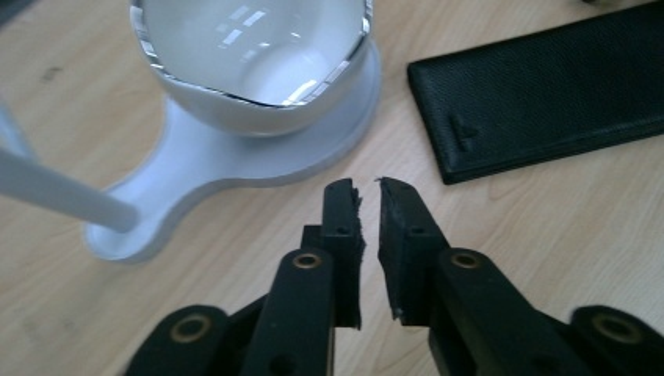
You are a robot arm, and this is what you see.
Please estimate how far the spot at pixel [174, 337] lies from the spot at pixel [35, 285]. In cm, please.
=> Best guess: 26.3 centimeters.
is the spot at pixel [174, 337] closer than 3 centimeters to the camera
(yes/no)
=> No.
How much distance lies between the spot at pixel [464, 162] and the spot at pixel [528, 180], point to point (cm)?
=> 4.6 centimeters
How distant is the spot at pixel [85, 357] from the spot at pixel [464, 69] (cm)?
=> approx 31.7 centimeters
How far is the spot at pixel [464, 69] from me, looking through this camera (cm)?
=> Looks like 23.8 centimeters.
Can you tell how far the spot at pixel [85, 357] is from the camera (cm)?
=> Depth: 21.6 centimeters.
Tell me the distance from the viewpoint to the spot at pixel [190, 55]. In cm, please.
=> Depth: 21.7 centimeters.
